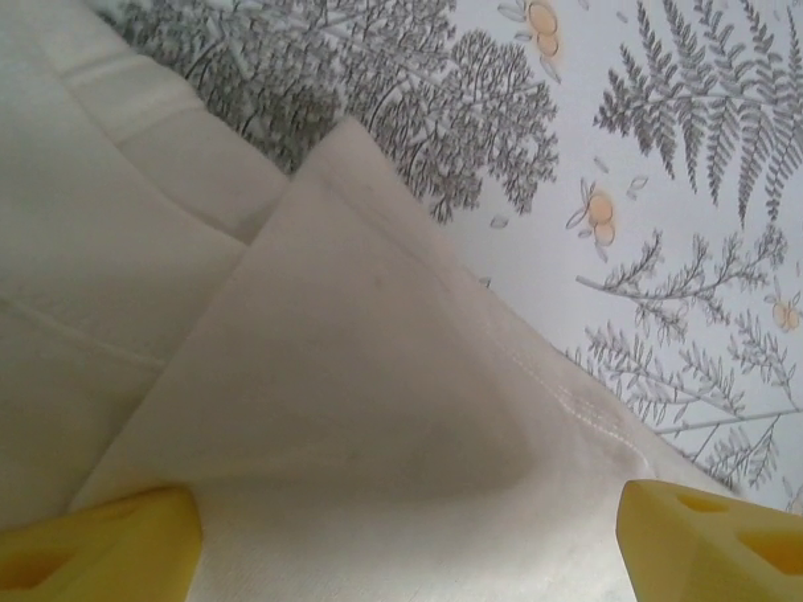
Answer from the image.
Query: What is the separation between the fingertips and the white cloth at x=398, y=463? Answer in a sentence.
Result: The separation between the fingertips and the white cloth at x=398, y=463 measures 18 millimetres.
